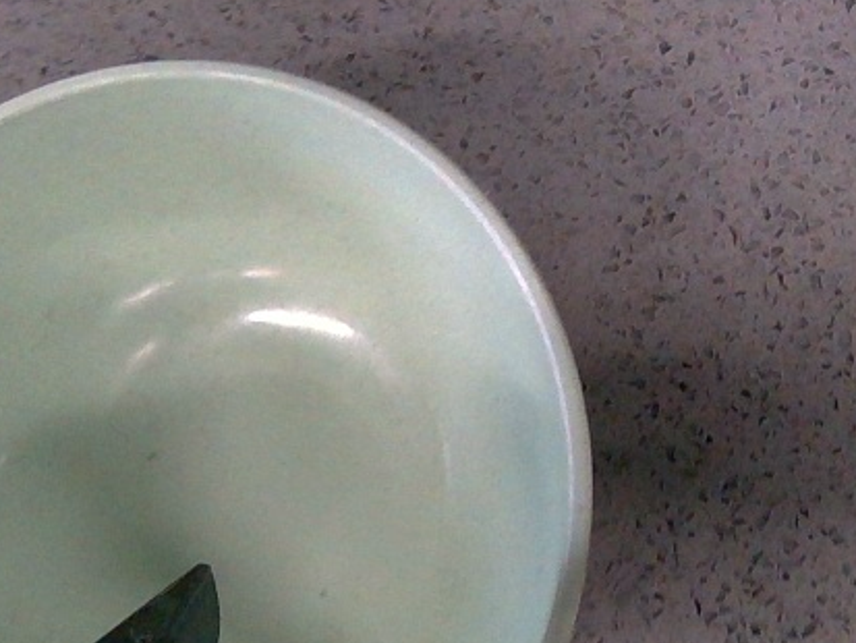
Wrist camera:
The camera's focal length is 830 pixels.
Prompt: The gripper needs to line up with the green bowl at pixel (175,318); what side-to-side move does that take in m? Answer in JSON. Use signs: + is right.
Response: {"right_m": -0.066}

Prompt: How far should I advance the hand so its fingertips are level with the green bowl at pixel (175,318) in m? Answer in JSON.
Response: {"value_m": 0.073}

